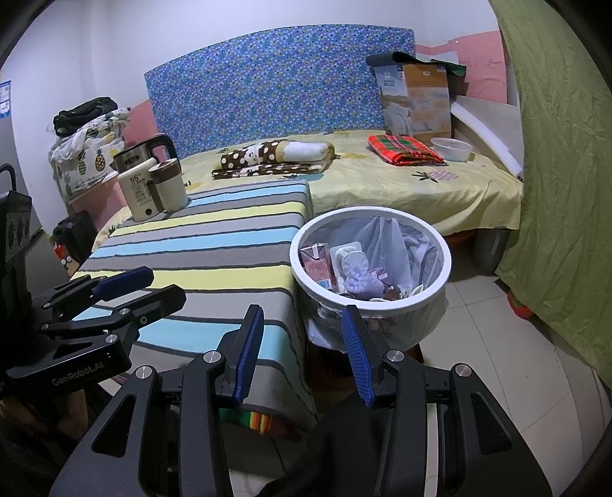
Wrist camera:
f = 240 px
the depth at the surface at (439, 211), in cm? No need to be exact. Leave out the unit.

67

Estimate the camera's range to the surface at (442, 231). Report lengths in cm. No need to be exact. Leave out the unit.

70

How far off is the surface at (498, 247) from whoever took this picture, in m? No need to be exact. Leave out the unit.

0.73

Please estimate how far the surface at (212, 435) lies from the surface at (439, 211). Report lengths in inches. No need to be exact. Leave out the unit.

32

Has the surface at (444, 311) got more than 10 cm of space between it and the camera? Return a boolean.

true

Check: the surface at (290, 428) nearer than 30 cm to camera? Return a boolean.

true

